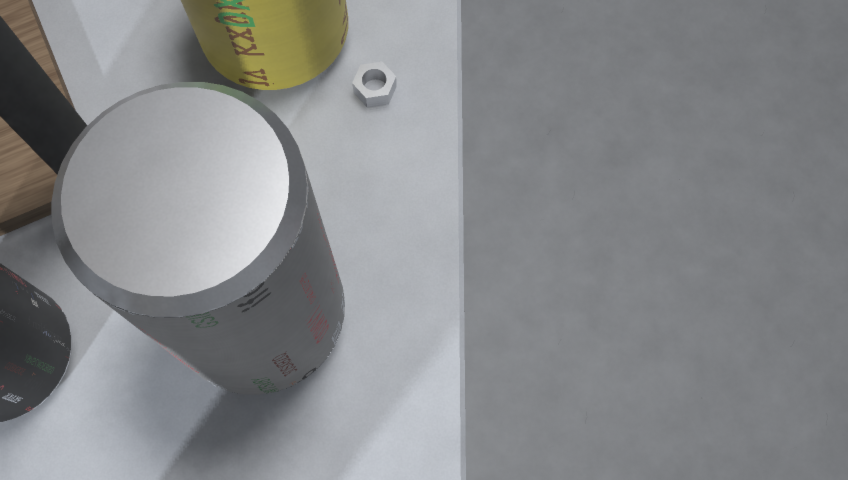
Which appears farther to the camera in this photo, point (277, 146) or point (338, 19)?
point (338, 19)

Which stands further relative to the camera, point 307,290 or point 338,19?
point 338,19

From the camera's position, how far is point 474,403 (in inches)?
49.04

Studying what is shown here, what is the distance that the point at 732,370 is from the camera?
1261mm

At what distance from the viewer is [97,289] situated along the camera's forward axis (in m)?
0.215

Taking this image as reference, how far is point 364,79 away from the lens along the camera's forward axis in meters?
0.366

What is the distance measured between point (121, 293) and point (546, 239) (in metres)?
1.148

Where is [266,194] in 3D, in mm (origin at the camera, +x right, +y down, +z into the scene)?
(-40, -12, 220)

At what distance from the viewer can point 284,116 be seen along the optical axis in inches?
14.35

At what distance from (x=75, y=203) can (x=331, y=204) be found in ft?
0.463

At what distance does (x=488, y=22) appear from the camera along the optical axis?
1462 mm

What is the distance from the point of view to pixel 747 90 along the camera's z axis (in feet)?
4.650

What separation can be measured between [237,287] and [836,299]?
50.11 inches

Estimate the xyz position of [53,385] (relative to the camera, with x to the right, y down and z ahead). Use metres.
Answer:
(-0.136, 0.054, 0.319)

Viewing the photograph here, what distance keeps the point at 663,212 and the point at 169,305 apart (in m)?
1.215

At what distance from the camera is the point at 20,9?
14.62 inches

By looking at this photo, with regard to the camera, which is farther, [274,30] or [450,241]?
[450,241]
